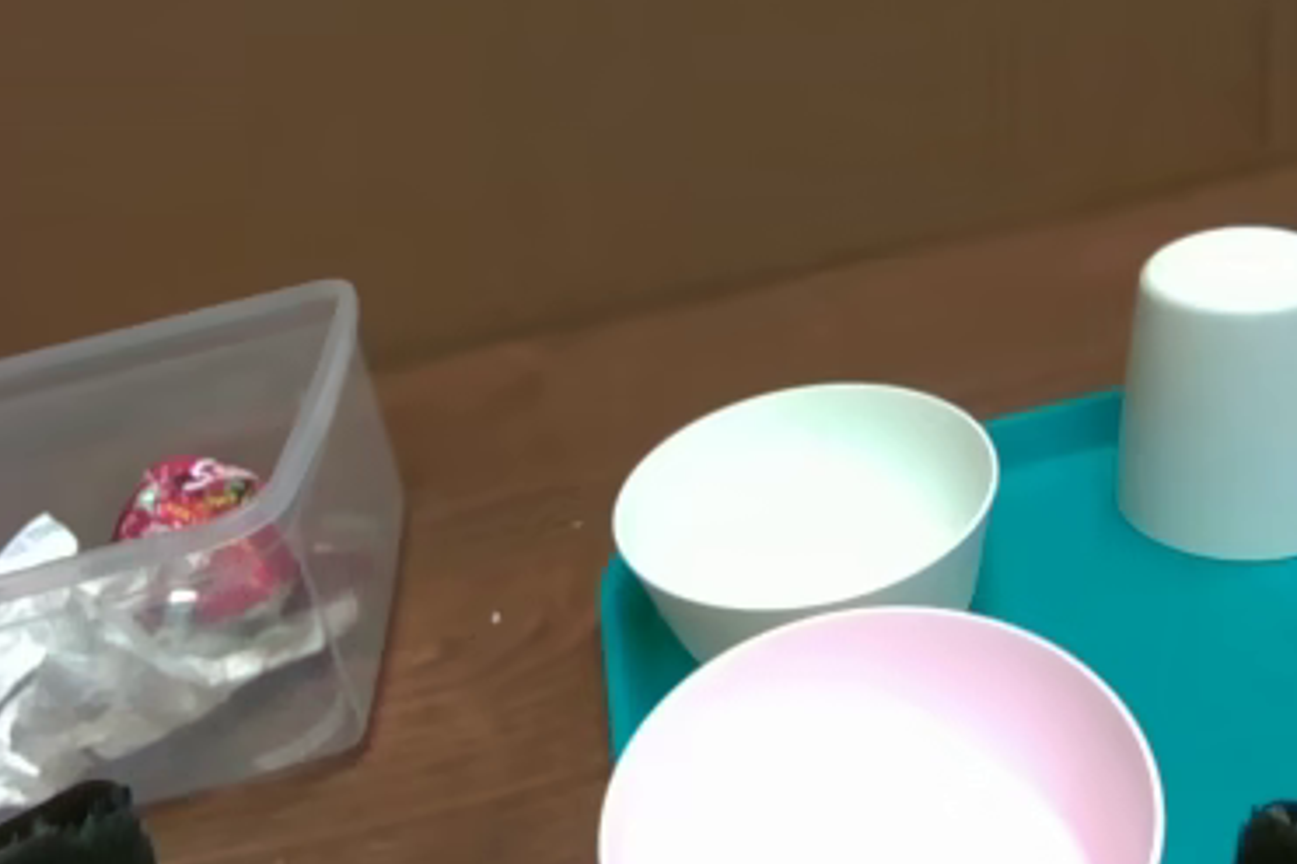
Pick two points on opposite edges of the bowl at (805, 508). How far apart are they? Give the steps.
Actual span ≈ 11.9 cm
Edges: (621, 549), (998, 473)
Apparent span = sqrt((998 - 621)^2 + (549 - 473)^2) = 385 px
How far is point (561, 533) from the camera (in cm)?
45.0
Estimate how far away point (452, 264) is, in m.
0.600
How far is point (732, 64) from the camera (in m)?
0.561
